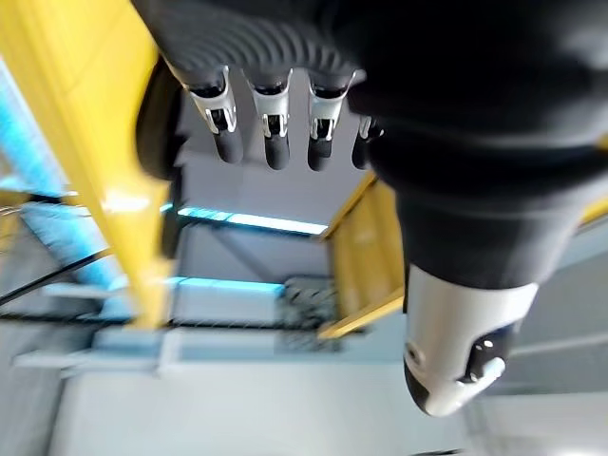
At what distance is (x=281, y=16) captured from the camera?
63 mm

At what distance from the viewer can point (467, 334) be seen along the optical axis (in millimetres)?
84

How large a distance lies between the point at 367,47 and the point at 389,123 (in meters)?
0.015

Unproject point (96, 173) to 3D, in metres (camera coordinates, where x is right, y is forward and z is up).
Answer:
(-0.223, 0.294, 0.064)

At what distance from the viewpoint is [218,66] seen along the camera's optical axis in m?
0.093

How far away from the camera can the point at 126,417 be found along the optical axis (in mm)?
1780

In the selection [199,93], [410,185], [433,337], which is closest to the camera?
[410,185]

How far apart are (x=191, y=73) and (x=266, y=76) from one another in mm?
28

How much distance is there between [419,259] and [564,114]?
0.045 metres

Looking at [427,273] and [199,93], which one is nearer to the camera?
[427,273]

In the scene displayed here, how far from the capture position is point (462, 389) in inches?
4.36

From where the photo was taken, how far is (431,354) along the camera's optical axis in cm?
10.0

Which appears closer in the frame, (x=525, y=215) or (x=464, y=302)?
(x=525, y=215)

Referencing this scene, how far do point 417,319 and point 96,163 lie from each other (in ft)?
1.093

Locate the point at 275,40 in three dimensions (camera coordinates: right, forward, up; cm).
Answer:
(-0.9, 7.0, 4.7)

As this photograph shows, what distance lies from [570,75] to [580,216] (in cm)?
2.8

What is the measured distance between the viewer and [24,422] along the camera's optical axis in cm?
139.7

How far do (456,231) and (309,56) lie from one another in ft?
0.183

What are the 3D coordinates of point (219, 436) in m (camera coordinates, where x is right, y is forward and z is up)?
(-0.634, 1.941, -1.369)

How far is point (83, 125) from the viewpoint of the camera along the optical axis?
25.3 centimetres

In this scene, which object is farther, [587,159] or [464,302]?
[464,302]

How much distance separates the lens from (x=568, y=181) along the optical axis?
51 millimetres

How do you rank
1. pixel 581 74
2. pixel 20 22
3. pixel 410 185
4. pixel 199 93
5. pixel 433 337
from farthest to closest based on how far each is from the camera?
pixel 20 22, pixel 199 93, pixel 433 337, pixel 410 185, pixel 581 74
